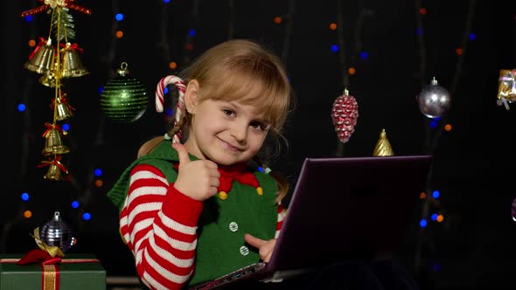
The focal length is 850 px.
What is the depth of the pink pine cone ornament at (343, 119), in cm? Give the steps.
Edges: (345, 89), (344, 143)
Physical size ~ 16.0 cm
Size in pixels = sqrt((345 - 344)**2 + (143 - 89)**2) = 54 px
Depth = focal length * physical size / size in pixels = 850 * 16.0 / 54 = 251.9 cm
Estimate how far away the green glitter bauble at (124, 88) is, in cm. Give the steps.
Edges: (124, 61), (124, 121)
Physical size ~ 15.5 cm
Size in pixels = 121 - 61 = 60 px
Depth = focal length * physical size / size in pixels = 850 * 15.5 / 60 = 219.6 cm
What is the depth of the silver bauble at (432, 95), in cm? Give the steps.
Edges: (445, 88), (422, 113)
Physical size ~ 9.9 cm
Size in pixels = sqrt((445 - 422)**2 + (113 - 88)**2) = 34 px
Depth = focal length * physical size / size in pixels = 850 * 9.9 / 34 = 247.5 cm
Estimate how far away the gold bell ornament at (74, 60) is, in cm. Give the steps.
Edges: (74, 43), (74, 77)
Physical size ~ 8.6 cm
Size in pixels = 77 - 43 = 34 px
Depth = focal length * physical size / size in pixels = 850 * 8.6 / 34 = 215.0 cm
